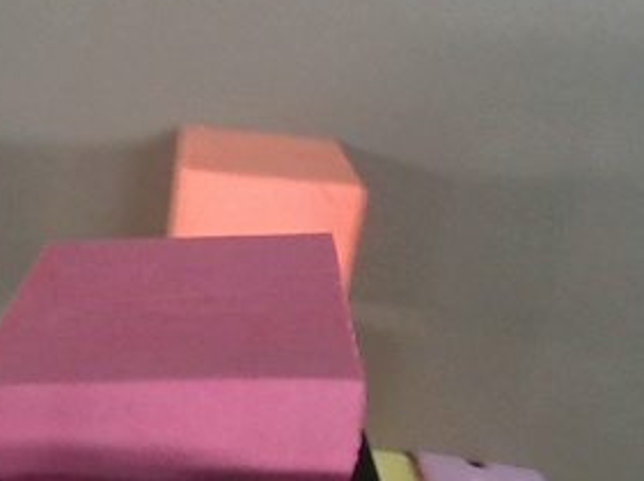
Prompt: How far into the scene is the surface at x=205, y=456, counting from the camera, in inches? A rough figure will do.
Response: 5 in

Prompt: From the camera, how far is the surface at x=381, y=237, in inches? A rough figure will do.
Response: 15 in

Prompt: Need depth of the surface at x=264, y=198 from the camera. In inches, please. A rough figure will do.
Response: 12 in

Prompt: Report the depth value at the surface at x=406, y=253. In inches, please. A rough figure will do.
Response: 15 in

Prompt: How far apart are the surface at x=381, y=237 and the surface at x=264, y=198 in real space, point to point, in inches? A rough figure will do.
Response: 3 in

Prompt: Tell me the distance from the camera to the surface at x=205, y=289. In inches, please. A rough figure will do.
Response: 6 in

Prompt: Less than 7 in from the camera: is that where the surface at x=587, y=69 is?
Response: No

